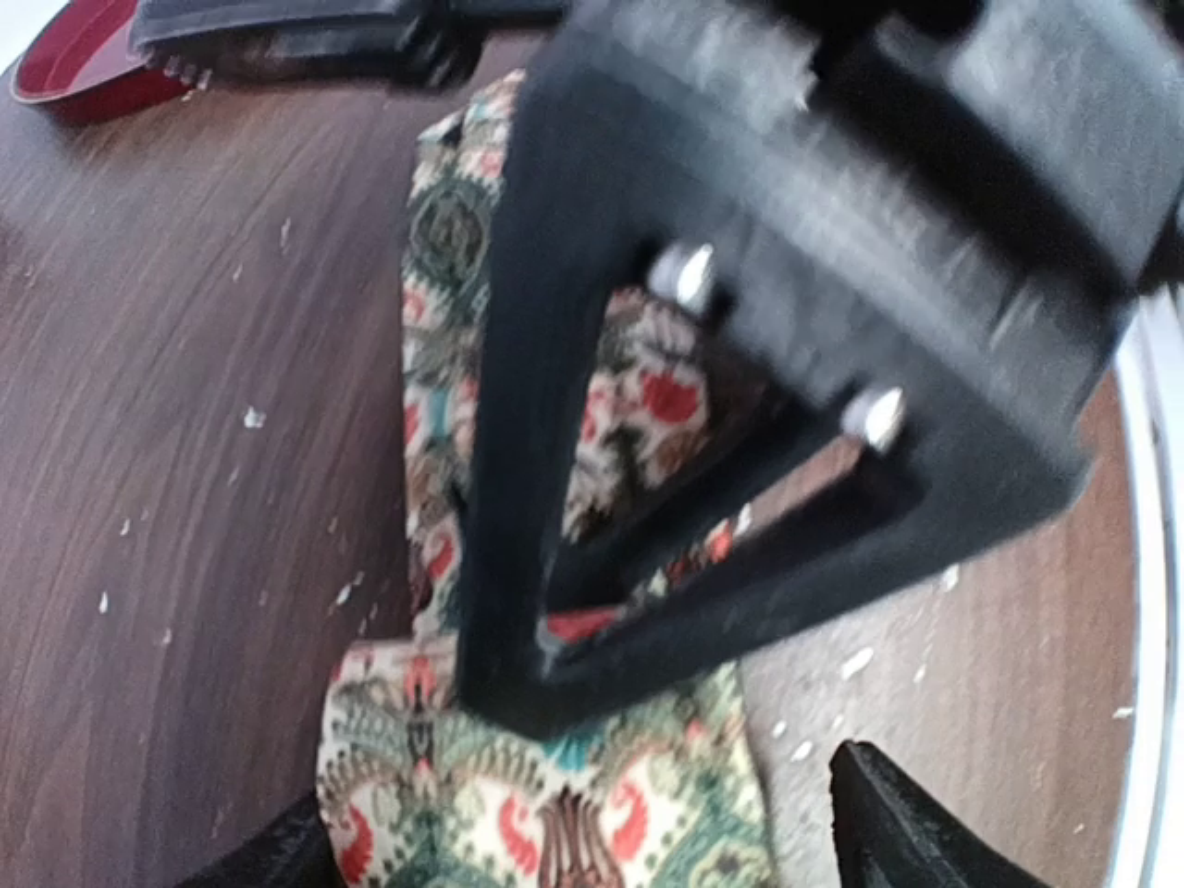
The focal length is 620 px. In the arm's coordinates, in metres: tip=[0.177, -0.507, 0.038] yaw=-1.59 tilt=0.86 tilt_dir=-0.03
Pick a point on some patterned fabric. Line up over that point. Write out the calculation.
Patterned fabric: pixel (437, 800)
Spot straight below the gripper: (615, 779)
Gap right in the picture ≈ -0.024 m
Gap up in the picture ≈ -0.001 m
Picture right, in the arm's axes = (cos(yaw), sin(yaw)) = (cos(-1.59), sin(-1.59)) = (-0.019, -1.000)
Picture up, in the arm's axes = (-sin(yaw), cos(yaw)) = (1.000, -0.019)
Move = gap right × picture right + gap up × picture up = -0.024 × (-0.019, -1.000) + (-0.001) × (1.000, -0.019) = (-0.001, 0.024) m
Goal = tip + move = (0.177, -0.507) + (-0.001, 0.024) = (0.176, -0.483) m
Distance to move = √((-0.001)² + 0.024²) = 0.024 m
Lined up already (within 0.02 m)? 0.024 ≥ 0.02, so no
